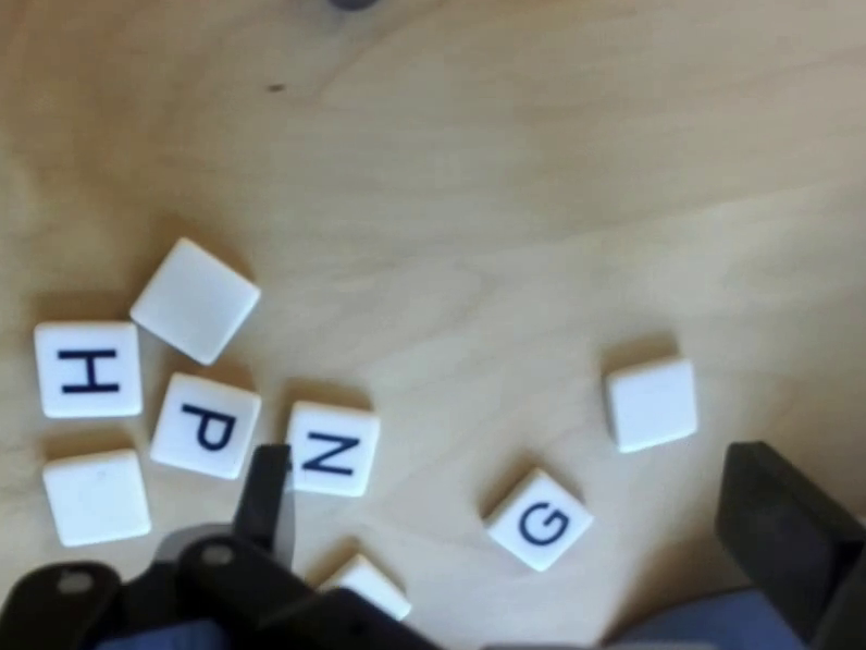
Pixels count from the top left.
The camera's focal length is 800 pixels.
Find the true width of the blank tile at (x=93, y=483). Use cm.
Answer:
1.9 centimetres
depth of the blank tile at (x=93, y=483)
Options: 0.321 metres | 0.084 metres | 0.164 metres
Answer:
0.164 metres
